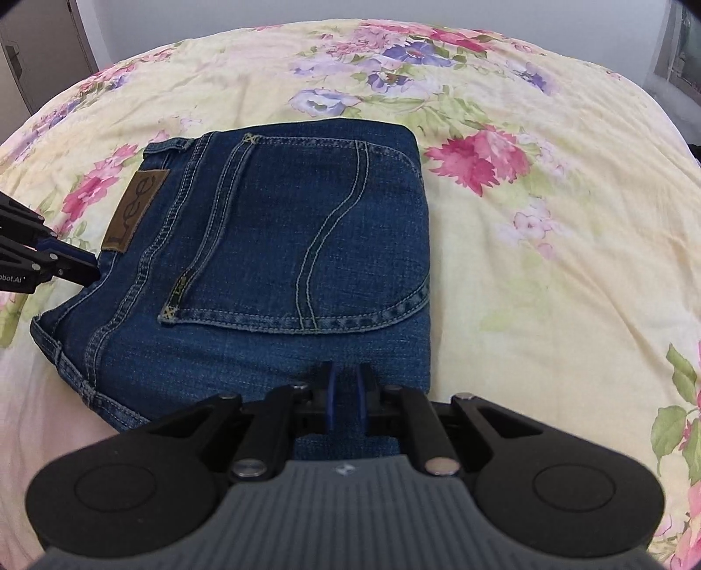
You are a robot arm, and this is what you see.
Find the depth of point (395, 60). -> Approximately 361 millimetres.
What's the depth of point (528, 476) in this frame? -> Approximately 50 millimetres.
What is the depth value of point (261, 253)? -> Approximately 159 millimetres.
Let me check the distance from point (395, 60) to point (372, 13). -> Approximately 1384 millimetres.
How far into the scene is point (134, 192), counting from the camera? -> Approximately 212 millimetres.
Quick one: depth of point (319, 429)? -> Approximately 86 millimetres.
